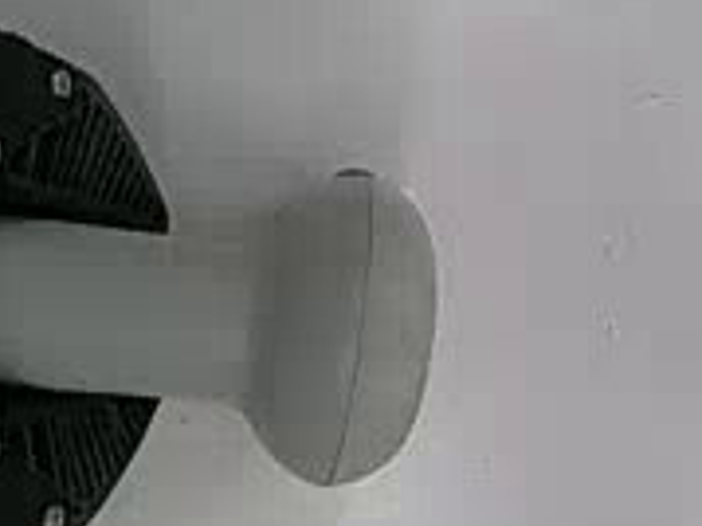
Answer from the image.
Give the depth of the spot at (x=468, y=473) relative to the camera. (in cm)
27.6 centimetres
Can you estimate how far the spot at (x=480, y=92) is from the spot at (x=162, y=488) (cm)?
14.9 centimetres
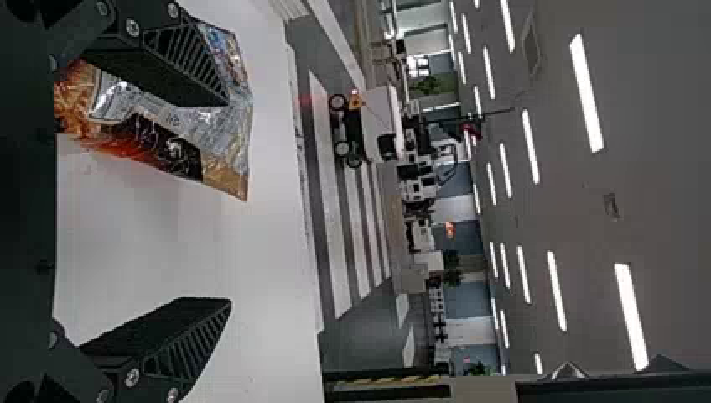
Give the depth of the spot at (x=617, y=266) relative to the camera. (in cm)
366.6 centimetres
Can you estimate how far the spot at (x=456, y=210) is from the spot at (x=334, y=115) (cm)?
721.9 centimetres
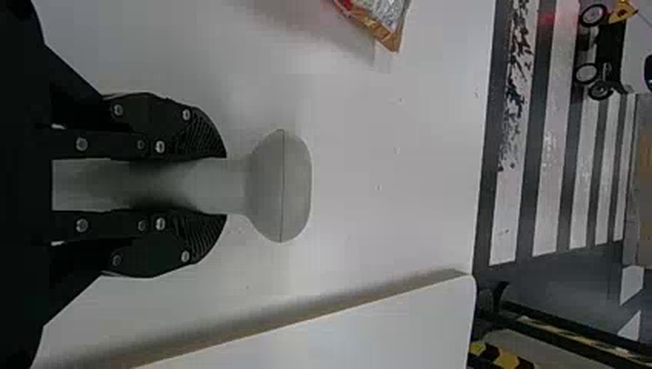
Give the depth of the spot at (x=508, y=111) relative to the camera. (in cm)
220.0 centimetres
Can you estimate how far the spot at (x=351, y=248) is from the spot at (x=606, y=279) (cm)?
552.0 centimetres
